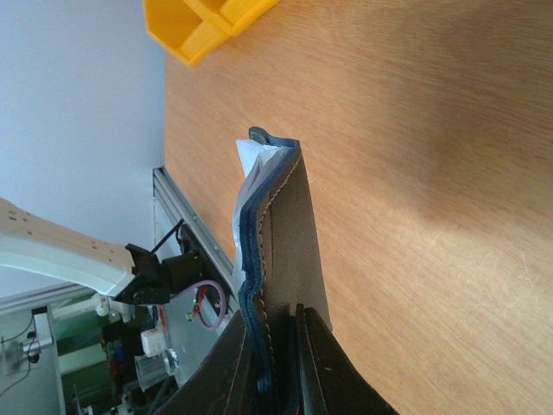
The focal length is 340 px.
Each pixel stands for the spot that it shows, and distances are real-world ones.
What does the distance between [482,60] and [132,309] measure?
1.63 m

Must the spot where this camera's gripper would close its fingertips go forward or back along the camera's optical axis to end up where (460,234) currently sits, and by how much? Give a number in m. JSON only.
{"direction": "forward", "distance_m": 0.110}

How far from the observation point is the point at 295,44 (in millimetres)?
308

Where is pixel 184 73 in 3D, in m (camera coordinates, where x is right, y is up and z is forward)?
(-0.145, 0.212, 0.548)

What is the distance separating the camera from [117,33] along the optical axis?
619 millimetres

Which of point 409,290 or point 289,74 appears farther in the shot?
point 289,74

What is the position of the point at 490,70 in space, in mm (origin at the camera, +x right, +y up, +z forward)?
(115, 71, 178)

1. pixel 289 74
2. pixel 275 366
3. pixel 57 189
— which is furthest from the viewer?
pixel 57 189

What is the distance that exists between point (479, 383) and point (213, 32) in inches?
14.94

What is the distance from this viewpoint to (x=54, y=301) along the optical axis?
0.82 metres

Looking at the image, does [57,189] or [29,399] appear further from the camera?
[29,399]

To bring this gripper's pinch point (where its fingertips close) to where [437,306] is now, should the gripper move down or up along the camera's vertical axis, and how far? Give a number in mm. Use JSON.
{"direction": "down", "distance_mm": 34}

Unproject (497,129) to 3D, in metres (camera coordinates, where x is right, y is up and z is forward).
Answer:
(0.119, 0.040, 0.180)

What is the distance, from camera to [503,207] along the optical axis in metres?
0.18

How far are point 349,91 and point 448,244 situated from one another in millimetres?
133

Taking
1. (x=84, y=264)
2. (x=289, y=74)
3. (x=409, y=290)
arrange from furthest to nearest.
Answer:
(x=84, y=264) → (x=289, y=74) → (x=409, y=290)

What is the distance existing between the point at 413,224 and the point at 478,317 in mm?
68

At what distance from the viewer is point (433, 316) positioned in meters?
0.23

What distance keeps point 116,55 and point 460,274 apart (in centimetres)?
67.8

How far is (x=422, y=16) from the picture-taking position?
0.20m

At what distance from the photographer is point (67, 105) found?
63.8cm

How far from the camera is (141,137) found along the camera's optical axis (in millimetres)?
747

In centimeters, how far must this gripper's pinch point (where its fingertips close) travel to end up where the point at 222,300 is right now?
46.0

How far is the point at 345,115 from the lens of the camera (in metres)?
0.27

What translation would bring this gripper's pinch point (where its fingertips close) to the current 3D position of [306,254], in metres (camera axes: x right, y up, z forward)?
(0.010, 0.017, 0.019)

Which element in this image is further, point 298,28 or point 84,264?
point 84,264

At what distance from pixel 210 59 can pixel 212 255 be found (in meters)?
0.29
